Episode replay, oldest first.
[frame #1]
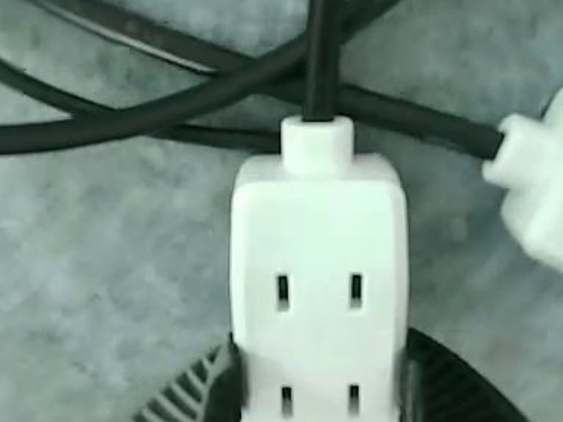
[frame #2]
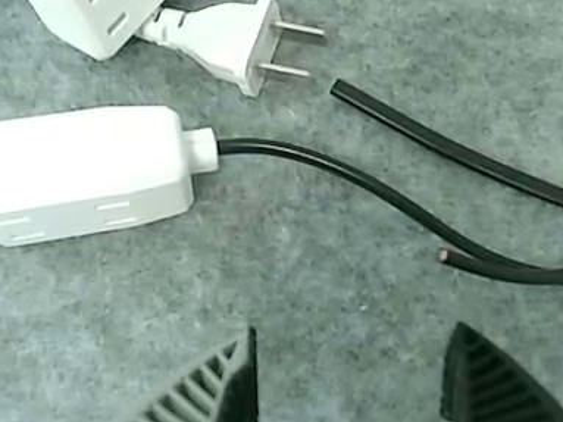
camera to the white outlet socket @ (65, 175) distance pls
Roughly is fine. 0.15 m
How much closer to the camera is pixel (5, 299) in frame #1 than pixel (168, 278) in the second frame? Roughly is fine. 0.05 m
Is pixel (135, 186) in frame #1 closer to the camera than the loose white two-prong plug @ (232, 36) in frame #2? yes
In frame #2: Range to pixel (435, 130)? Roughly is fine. 0.18 m
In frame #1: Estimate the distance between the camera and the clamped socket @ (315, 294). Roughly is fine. 0.10 m
